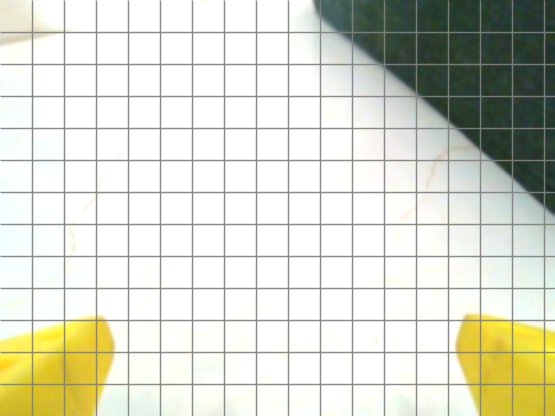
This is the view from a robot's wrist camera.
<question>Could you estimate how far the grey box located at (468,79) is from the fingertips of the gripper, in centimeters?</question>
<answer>About 17.9 centimeters</answer>
